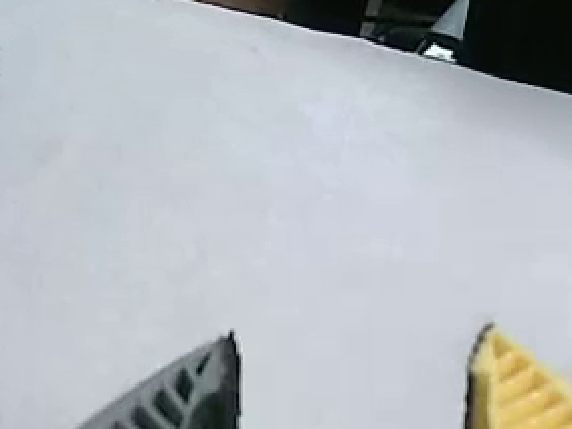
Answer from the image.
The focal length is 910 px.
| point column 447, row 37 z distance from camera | 743 mm |
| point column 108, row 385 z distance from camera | 279 mm |
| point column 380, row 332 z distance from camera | 309 mm |
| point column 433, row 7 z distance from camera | 1906 mm |
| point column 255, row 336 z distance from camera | 302 mm |
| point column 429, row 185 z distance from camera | 382 mm |
